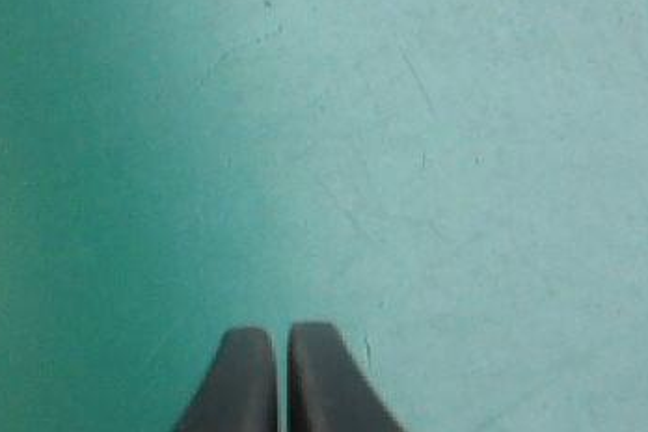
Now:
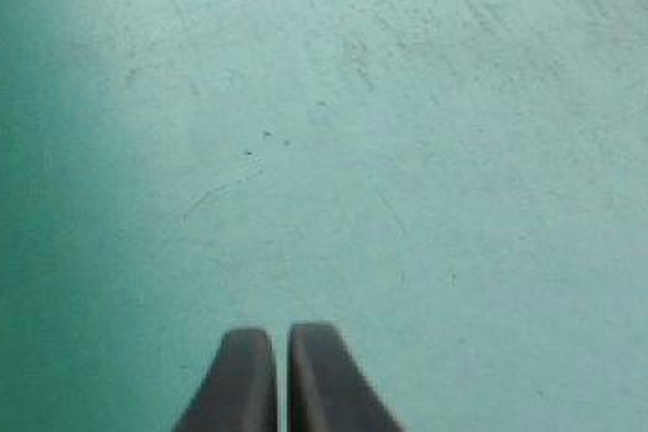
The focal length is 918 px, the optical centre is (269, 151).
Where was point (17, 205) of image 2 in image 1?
[29, 64]
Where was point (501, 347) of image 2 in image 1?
[518, 242]
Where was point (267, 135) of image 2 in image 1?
out of view
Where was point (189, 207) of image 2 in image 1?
[205, 71]
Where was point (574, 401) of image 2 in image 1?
[584, 302]
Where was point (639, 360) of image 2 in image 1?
out of view
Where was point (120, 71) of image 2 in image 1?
out of view
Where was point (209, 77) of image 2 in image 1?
out of view
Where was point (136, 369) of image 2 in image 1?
[160, 255]
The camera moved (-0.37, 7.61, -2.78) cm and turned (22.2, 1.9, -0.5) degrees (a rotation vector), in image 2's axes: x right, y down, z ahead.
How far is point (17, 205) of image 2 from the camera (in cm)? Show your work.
Match in image 1: (29, 64)
Lens distortion: small
With the camera's turn undone = (29, 64) rotated by (-22.2, -1.9, 0.5) degrees = (-15, 426)
Parallax in y = 426 - 205 = 221 px
Pixels from centre = 426 - 151 = 275 px
Depth = (focal length * move down - pixels from centre * move ahead) / parallax = (918 * 7.61 - 275 * (-2.78)) / 221 = (6985.98 - (-764.5)) / 221 = 7750.48 / 221 = 35.1 cm
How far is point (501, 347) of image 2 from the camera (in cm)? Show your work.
Match in image 1: (518, 242)
Lens distortion: small
With the camera's turn undone = (518, 242) rotated by (-22.2, -1.9, 0.5) degrees = (512, 636)
Parallax in y = 636 - 347 = 289 px
Pixels from centre = 636 - 151 = 485 px
Depth = (focal length * move down - pixels from centre * move ahead) / parallax = (918 * 7.61 - 485 * (-2.78)) / 289 = (6985.98 - (-1348.3)) / 289 = 8334.28 / 289 = 28.8 cm
